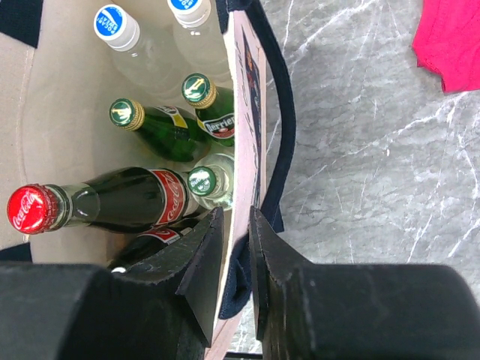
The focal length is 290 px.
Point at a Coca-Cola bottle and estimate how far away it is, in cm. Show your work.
Location: (129, 200)
Opposite edges: (105, 174), (105, 229)
Apparent size = 229 - 174 = 55 px
True size ~ 4.4 cm
Distance from the camera = focal length * true size / apparent size = 290 * 4.4 / 55 = 23.2 cm
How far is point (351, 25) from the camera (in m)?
0.408
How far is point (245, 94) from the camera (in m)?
0.181
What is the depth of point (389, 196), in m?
0.395
